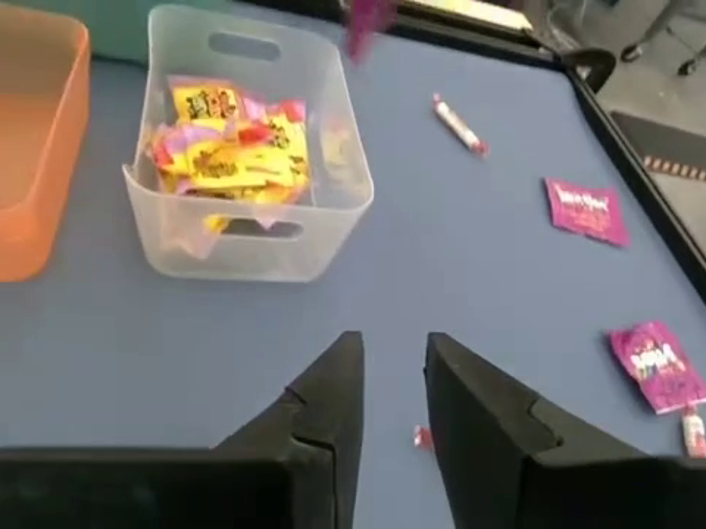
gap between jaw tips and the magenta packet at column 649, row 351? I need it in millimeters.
361 mm
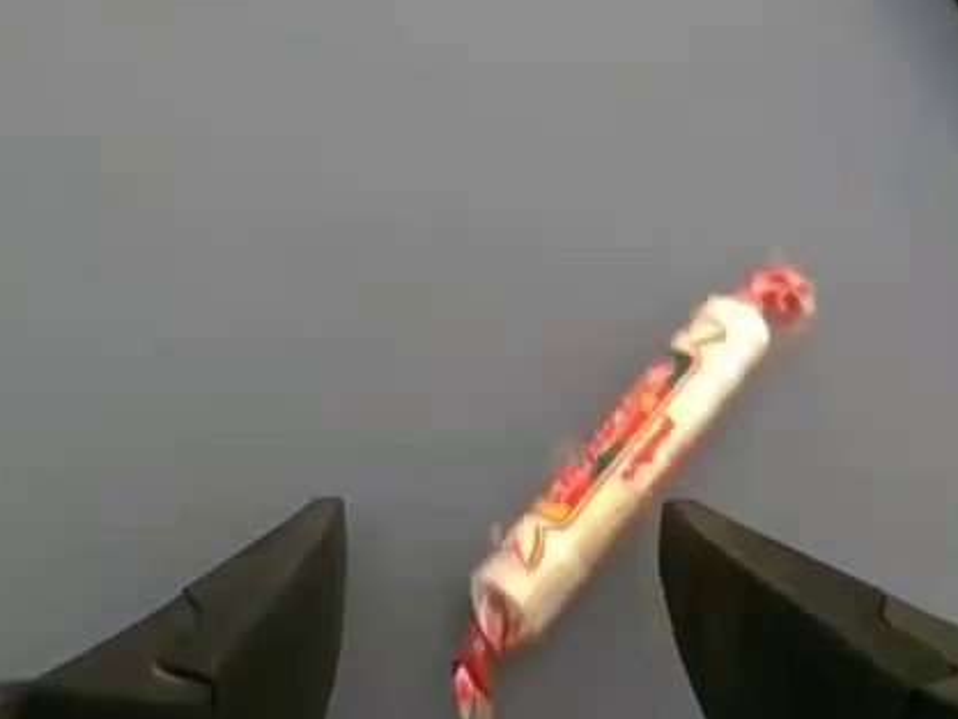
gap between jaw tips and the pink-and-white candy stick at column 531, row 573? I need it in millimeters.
7 mm
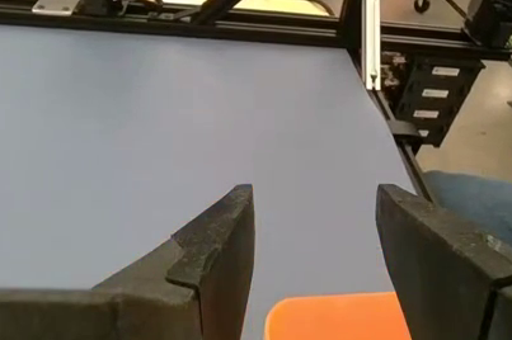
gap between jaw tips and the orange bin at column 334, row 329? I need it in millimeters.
177 mm
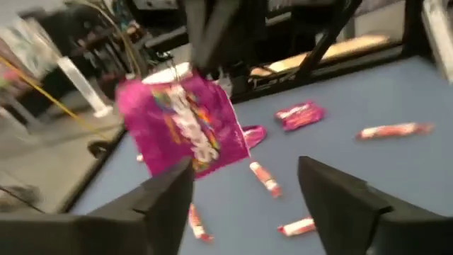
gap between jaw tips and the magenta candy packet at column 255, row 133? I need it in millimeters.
336 mm
